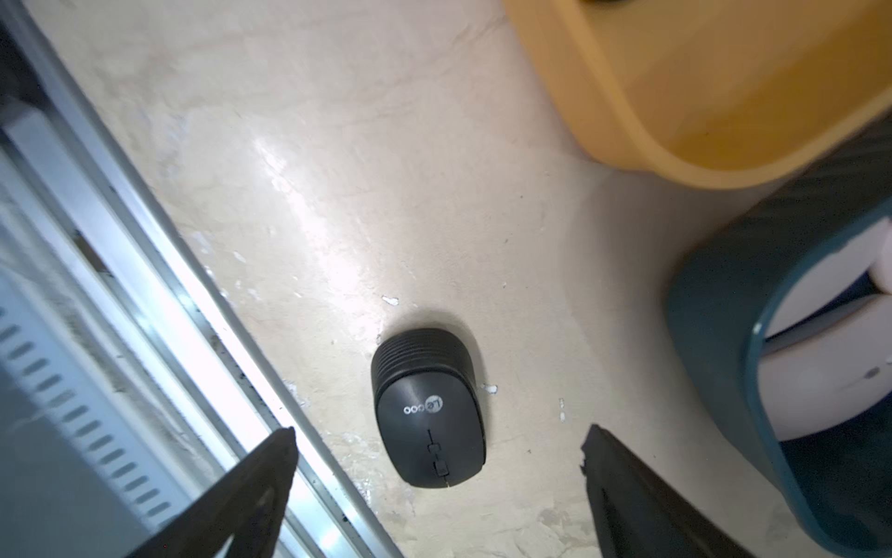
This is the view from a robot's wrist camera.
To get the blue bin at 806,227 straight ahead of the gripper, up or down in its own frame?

up

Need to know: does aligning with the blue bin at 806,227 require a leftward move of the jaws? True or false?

false

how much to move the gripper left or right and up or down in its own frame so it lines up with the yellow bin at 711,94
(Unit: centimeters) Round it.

14 cm right, 9 cm up

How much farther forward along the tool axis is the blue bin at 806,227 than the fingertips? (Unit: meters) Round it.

about 0.06 m

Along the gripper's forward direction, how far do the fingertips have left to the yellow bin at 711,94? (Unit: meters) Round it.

about 0.12 m

